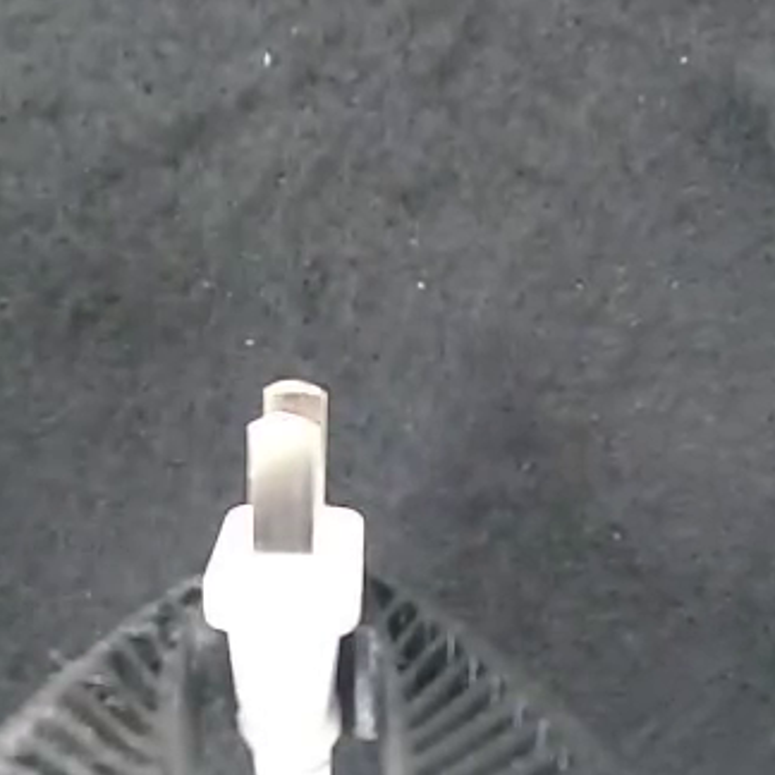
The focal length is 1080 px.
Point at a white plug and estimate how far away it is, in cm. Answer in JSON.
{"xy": [288, 548], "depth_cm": 11.0}
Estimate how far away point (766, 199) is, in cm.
15.6
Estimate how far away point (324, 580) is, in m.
0.111
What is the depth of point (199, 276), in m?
0.154
